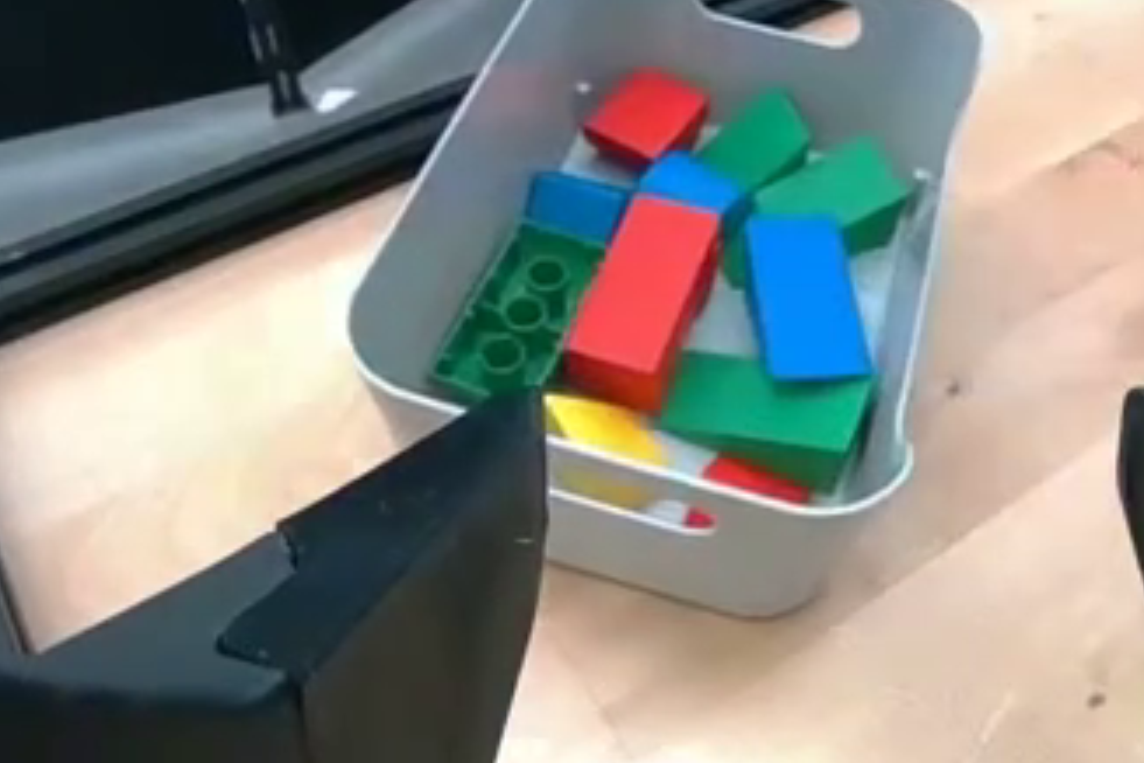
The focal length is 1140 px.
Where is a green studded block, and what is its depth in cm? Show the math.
Location: (502, 341)
Edges: (471, 300), (562, 337)
Apparent size = sqrt((562 - 471)^2 + (337 - 300)^2) = 98 px
Physical size ≈ 3.1 cm
Distance from the camera = focal length * physical size / apparent size = 1140 * 3.1 / 98 = 36.1 cm
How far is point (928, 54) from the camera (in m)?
0.38
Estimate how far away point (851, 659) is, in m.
0.31
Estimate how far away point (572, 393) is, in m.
0.34
